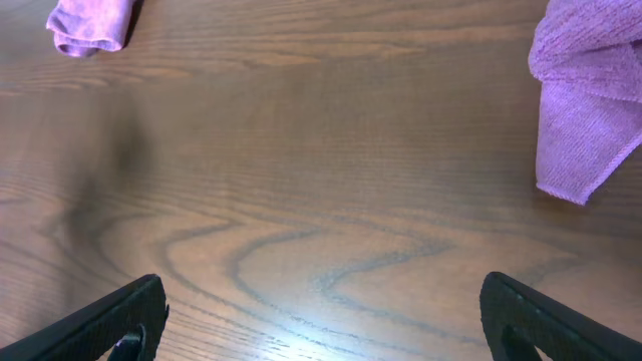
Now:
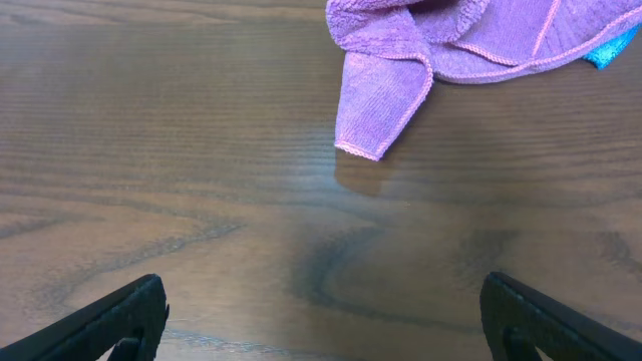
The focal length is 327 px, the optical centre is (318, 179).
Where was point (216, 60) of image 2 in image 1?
[409, 92]
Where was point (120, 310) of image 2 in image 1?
on the gripper
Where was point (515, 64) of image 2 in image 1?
out of view
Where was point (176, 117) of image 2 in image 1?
[383, 150]
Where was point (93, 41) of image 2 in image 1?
[304, 80]
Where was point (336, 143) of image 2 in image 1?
[539, 186]
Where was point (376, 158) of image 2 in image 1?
[582, 203]
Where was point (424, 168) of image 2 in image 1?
[631, 205]
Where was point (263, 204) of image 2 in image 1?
[467, 229]
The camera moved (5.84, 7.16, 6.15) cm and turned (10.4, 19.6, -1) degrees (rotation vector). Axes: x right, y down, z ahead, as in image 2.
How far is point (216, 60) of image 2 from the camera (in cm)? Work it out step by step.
Same point in image 1: (409, 92)
Lens distortion: small
With the camera's turn undone = (409, 92) rotated by (-10.4, -19.6, 1) degrees = (295, 156)
Disparity in y = 156 - 60 = 96 px
Pixels from centre = 156 - 179 = -23 px
Depth = (focal length × move down - pixels from centre × move ahead) / disparity = (327 × 7.16 - (-23) × 6.15) / 96 = (2341.32 - (-141.45)) / 96 = 2482.77 / 96 = 25.9 cm
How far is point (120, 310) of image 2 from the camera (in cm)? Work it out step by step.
Same point in image 1: it moves with the camera, so can't triangulate
Depth by eye ≈ 7.8 cm
